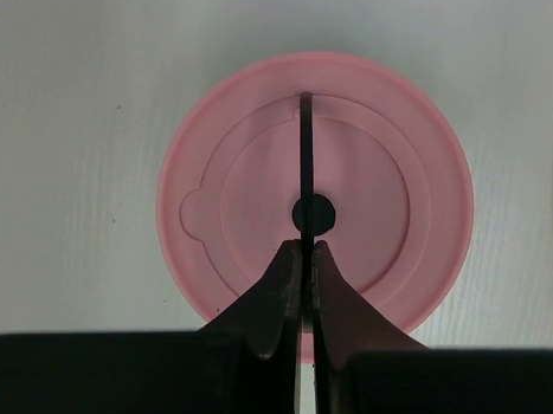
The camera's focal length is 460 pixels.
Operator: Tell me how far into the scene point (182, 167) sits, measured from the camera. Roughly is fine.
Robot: About 18 centimetres.
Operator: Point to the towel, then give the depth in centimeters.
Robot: Not visible.
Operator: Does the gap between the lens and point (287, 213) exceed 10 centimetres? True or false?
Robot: True.
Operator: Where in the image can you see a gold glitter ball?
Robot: Gold glitter ball not visible.
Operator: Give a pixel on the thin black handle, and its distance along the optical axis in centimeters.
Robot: (304, 144), 17 centimetres
